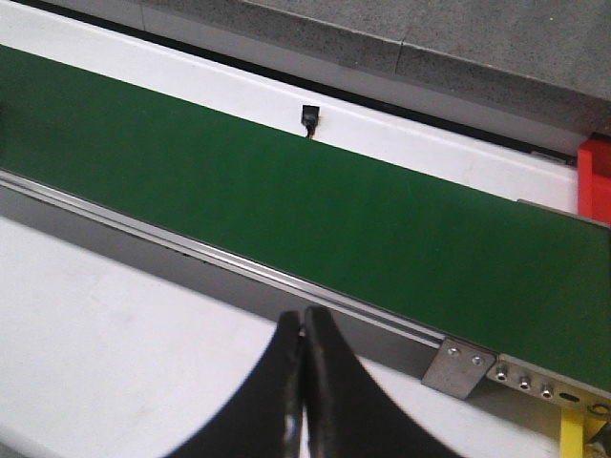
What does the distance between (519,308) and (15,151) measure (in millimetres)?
419

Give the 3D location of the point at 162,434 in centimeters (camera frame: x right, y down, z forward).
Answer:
(-9.6, 14.8, 32.4)

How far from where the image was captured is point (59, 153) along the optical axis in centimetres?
40.6

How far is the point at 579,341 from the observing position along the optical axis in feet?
1.03

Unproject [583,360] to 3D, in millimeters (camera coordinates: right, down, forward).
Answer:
(180, 91, 304)

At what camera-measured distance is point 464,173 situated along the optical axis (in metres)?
0.52

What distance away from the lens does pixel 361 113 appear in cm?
58.8

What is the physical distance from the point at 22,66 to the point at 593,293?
0.56 m

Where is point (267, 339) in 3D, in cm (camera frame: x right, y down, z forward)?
(-2.8, 9.7, 37.6)

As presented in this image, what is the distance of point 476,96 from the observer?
0.52 metres

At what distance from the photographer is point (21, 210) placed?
0.42 meters

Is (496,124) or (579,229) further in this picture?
(496,124)

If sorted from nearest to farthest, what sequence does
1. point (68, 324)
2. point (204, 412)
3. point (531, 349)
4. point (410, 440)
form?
point (410, 440), point (531, 349), point (204, 412), point (68, 324)

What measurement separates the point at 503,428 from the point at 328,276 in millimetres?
167

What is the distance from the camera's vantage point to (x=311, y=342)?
0.09 meters

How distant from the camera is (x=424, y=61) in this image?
51.7cm

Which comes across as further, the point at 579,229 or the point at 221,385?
the point at 579,229

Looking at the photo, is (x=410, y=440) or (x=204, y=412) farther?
(x=204, y=412)

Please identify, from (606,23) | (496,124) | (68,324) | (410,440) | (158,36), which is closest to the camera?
(410,440)

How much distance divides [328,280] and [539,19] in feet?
1.54

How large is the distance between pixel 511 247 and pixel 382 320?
4.85 inches

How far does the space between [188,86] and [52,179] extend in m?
0.27

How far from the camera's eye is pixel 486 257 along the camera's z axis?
35.6cm
